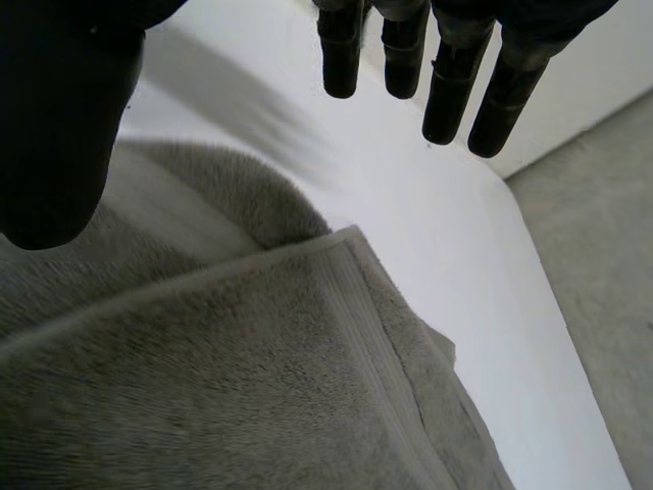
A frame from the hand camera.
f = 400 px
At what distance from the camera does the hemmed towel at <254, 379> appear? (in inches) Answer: 8.1 inches from the camera.
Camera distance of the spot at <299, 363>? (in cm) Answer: 22.9 centimetres from the camera.
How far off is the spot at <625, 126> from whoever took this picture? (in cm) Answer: Close to 67.1 centimetres.
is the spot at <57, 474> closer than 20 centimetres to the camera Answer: yes
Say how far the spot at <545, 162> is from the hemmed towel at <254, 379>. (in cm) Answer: It comes to 75.7 centimetres.
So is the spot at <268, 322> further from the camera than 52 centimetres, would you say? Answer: no
